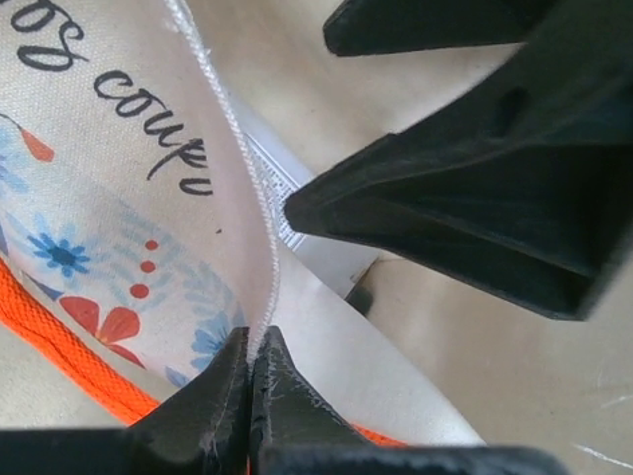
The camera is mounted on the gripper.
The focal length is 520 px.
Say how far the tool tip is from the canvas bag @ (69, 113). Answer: About 7.7 centimetres from the canvas bag @ (69, 113).
